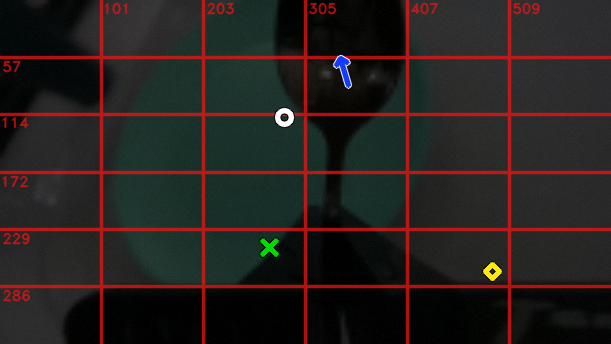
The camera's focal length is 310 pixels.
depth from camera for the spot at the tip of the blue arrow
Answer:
In this image, the depth of the spot at the tip of the blue arrow is roughly 9.1 cm.
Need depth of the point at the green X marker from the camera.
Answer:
The camera is separated from the point at the green X marker by 19.7 cm.
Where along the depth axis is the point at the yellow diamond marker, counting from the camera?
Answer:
Along the camera's viewing axis, the point at the yellow diamond marker is 15.4 cm out.
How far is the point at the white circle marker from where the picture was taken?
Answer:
Measured from the camera, the point at the white circle marker is 22.9 cm away.
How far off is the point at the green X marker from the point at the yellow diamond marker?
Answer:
The distance separating the point at the yellow diamond marker and the point at the green X marker is roughly 12.4 cm.
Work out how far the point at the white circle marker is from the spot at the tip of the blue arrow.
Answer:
Measured point to point, the point at the white circle marker and the spot at the tip of the blue arrow are 14.0 cm apart.
